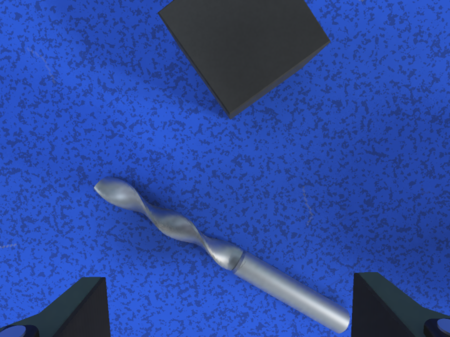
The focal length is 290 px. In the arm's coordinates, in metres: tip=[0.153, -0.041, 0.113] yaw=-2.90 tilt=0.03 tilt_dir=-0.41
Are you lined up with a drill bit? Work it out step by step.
Drill bit: pixel (230, 256)
Spot straight below the gripper: (230, 260)
Offset right in the image ~ -0.001 m
Offset up in the image ~ 0.001 m
Image right, in the arm's axes = (cos(yaw), sin(yaw)) = (cos(-2.90), sin(-2.90)) = (-0.971, -0.239)
Image up, in the arm's axes = (-sin(yaw), cos(yaw)) = (0.239, -0.971)
Move = offset right * image right + offset up * image up = -0.001 * (-0.971, -0.239) + 0.001 * (0.239, -0.971) = (0.001, -0.001) m
New position = tip + move = (0.153, -0.041) + (0.001, -0.001) = (0.154, -0.042) m
Length of the move = sqrt(0.001**2 + (-0.001)**2) = 0.001 m
Lined up (within 0.02 m)? 0.001 < 0.02, so yes
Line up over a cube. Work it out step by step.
Cube: pixel (244, 44)
Spot straight below the gripper: (230, 260)
Offset right in the image ~ 0.005 m
Offset up in the image ~ 0.074 m
Image right, in the arm's axes = (cos(yaw), sin(yaw)) = (cos(-2.90), sin(-2.90)) = (-0.971, -0.239)
Image up, in the arm's axes = (-sin(yaw), cos(yaw)) = (0.239, -0.971)
Move = offset right * image right + offset up * image up = 0.005 * (-0.971, -0.239) + 0.074 * (0.239, -0.971) = (0.013, -0.073) m
New position = tip + move = (0.153, -0.041) + (0.013, -0.073) = (0.166, -0.114) m
Length of the move = sqrt(0.013**2 + (-0.073)**2) = 0.074 m
Lined up before moving (within 0.02 m)? 0.074 >= 0.02, so no
